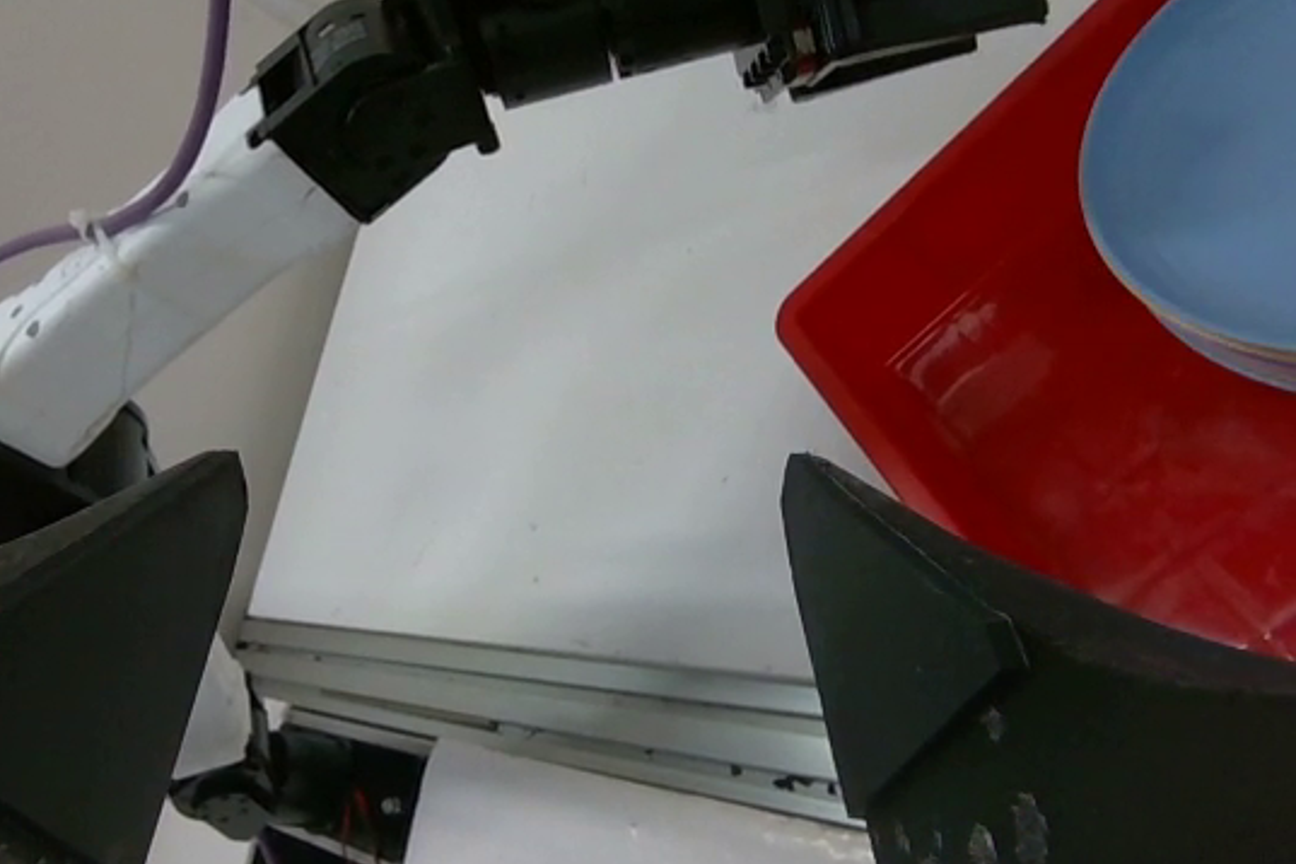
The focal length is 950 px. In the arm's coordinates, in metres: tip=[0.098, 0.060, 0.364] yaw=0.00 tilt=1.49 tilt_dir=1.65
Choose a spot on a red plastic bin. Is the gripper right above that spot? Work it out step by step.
Red plastic bin: at (1010, 387)
Where the gripper would land: (1203, 768)
Gap right in the image ≈ -0.024 m
Gap up in the image ≈ 0.177 m
Image right, in the arm's axes = (cos(yaw), sin(yaw)) = (cos(0.00), sin(0.00)) = (1.000, 0.000)
Image up, in the arm's axes = (-sin(yaw), cos(yaw)) = (0.000, 1.000)
Move = gap right · image right + gap up · image up = -0.024 · (1.000, 0.000) + 0.177 · (0.000, 1.000) = (-0.024, 0.177) m
Target = tip + move = (0.098, 0.060) + (-0.024, 0.177) = (0.074, 0.237) m
Distance to move = √((-0.024)² + 0.177²) = 0.179 m
Lined up (within 0.02 m)? 0.179 ≥ 0.02, so no
